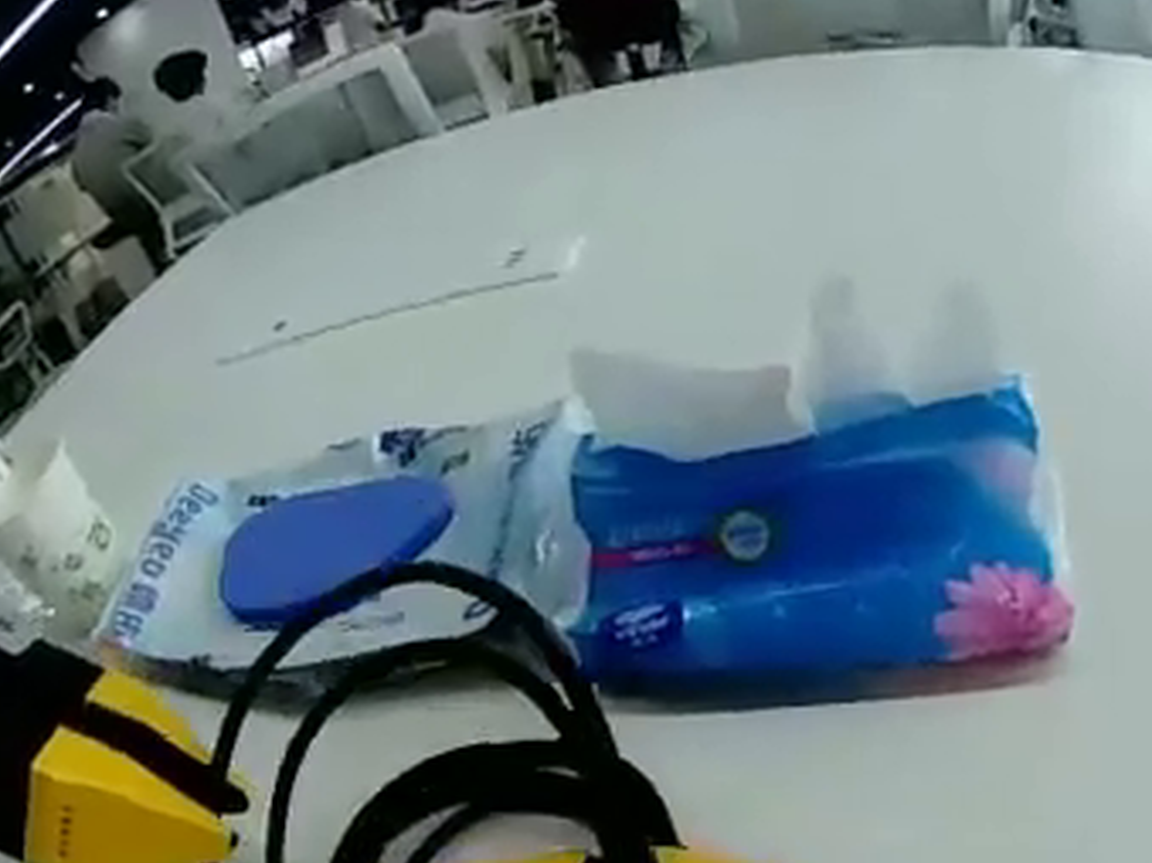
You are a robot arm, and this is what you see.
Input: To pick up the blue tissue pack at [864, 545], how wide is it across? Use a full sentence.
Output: The span of the blue tissue pack at [864, 545] from edge to edge is 6.2 centimetres.
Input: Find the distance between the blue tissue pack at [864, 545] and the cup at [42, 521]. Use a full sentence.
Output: The actual distance between the blue tissue pack at [864, 545] and the cup at [42, 521] is close to 34.0 centimetres.
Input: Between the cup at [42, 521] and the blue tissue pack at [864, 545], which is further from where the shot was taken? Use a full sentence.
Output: Of the blue tissue pack at [864, 545] and the cup at [42, 521], the camera is farther from the cup.
